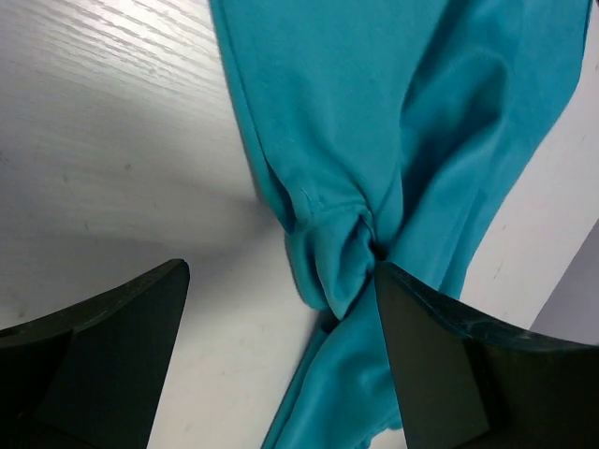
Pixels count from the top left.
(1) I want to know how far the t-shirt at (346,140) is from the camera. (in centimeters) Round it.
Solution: 17 cm or so.
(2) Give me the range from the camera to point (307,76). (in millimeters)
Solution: Close to 150 mm.
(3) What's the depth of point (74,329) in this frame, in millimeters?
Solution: 79 mm from the camera.
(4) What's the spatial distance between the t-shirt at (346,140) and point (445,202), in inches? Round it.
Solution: About 3 in apart.
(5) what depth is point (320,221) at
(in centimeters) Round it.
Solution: 18 cm or so.
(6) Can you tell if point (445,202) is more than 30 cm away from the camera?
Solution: no
